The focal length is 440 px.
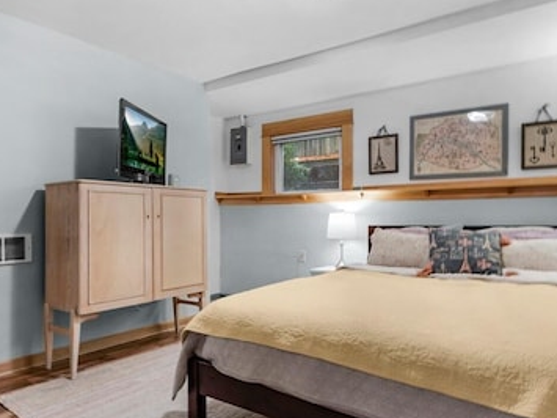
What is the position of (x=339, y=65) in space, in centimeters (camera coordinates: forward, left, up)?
(347, -46, 109)

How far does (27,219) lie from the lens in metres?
2.83

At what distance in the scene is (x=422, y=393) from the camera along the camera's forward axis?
1.38m

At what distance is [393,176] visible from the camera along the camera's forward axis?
395cm

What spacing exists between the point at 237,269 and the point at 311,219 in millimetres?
1105

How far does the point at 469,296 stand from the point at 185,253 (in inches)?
80.1

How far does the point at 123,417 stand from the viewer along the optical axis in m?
2.08

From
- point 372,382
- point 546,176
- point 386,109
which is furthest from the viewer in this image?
point 386,109

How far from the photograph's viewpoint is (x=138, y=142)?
322cm

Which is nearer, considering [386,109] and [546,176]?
[546,176]

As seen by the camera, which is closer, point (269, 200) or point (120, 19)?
point (120, 19)

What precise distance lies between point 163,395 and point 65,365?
927 mm

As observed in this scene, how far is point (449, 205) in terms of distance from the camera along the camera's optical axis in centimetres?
359

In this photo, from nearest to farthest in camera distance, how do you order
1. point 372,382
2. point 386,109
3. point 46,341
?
point 372,382, point 46,341, point 386,109

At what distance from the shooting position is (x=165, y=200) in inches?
126

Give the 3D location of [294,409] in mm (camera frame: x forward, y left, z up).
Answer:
(1674, -60, -785)

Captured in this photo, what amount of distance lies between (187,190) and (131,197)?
20.7 inches

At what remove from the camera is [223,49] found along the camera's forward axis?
3.37m

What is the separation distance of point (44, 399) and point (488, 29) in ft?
11.2

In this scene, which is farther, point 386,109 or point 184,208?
point 386,109

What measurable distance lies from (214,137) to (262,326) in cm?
350

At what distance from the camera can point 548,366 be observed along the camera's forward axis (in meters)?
1.22

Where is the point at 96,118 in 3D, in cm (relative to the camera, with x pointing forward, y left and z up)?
(327, 135, 66)
